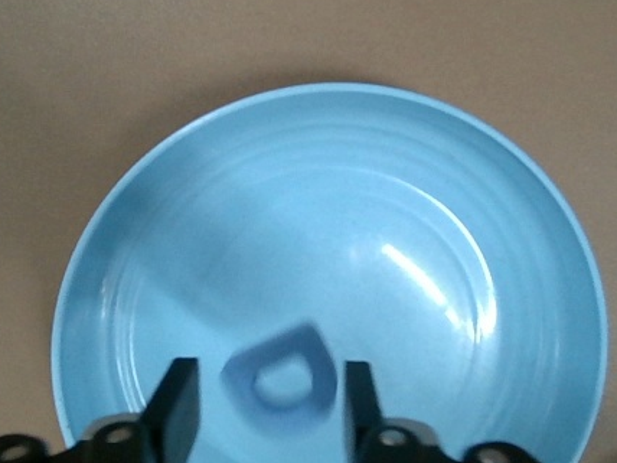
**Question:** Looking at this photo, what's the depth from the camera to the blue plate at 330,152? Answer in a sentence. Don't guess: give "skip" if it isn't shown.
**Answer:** The camera is separated from the blue plate at 330,152 by 20.0cm.

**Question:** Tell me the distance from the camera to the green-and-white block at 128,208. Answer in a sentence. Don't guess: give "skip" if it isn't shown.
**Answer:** skip

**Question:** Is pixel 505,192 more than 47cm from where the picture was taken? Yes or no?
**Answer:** No

